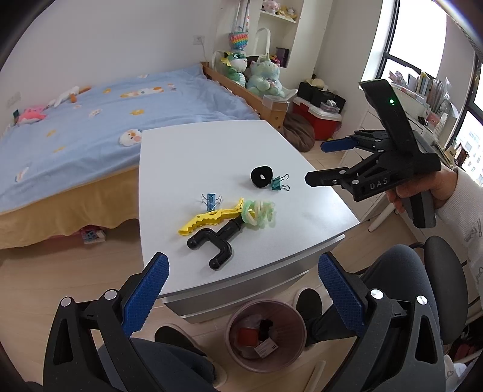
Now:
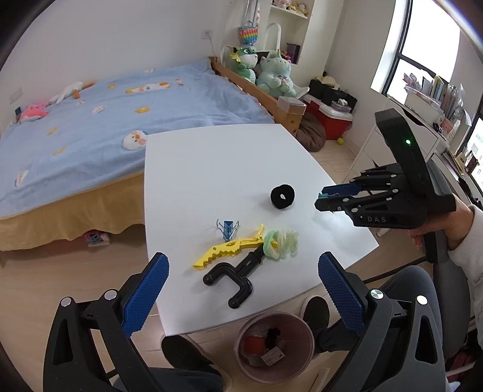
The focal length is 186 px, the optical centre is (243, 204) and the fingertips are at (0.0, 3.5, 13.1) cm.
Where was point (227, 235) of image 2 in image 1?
[210, 205]
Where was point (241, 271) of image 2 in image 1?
[222, 235]
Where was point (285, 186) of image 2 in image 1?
[264, 167]
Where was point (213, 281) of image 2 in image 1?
[196, 244]
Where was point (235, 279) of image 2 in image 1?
[216, 243]
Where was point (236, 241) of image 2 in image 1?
[218, 211]
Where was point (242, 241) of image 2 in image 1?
[223, 211]
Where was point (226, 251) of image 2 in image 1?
[209, 218]
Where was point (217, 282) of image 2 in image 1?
[200, 246]
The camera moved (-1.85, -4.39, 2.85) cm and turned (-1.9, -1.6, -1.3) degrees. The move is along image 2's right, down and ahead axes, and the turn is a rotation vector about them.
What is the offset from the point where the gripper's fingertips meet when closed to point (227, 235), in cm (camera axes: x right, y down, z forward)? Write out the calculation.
In image 1: (210, 205)
Lens distortion: small
With the camera's turn undone = (210, 205) rotated by (1.9, 1.6, 1.3) degrees = (215, 198)
Parallax in y = 198 - 235 = -37 px
Pixels from centre = 198 - 204 = -6 px
Depth = (focal length × move down - pixels from centre × move ahead) / parallax = (186 × (-4.39) - (-6) × 2.85) / (-37) = (-816.54 - (-17.1)) / (-37) = -799.44 / (-37) = 21.6 cm
Right of the camera = (x - centre x) × depth / focal length = (227 - 243) × 21.6 / 186 = -1.9 cm
Down from the camera = (y - centre y) × depth / focal length = (235 - 204) × 21.6 / 186 = 3.6 cm
Offset = (right, down, depth) - fingertips = (-1.9, 3.6, 21.6) - (0.0, 3.5, 13.1) = (-1.9, 0.1, 8.5) cm
Between the fingers? no
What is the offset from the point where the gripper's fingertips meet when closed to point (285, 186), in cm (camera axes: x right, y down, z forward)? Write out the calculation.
In image 1: (264, 167)
Lens distortion: small
With the camera's turn undone = (264, 167) rotated by (1.9, 1.6, 1.3) degrees = (270, 161)
Parallax in y = 161 - 186 = -25 px
Pixels from centre = 161 - 204 = -43 px
Depth = (focal length × move down - pixels from centre × move ahead) / parallax = (186 × (-4.39) - (-43) × 2.85) / (-25) = (-816.54 - (-122.55)) / (-25) = -693.99 / (-25) = 27.8 cm
Right of the camera = (x - centre x) × depth / focal length = (285 - 243) × 27.8 / 186 = 6.3 cm
Down from the camera = (y - centre y) × depth / focal length = (186 - 204) × 27.8 / 186 = -2.7 cm
Offset = (right, down, depth) - fingertips = (6.3, -2.7, 27.8) - (0.0, 3.5, 13.1) = (6.3, -6.2, 14.7) cm
Between the fingers? no
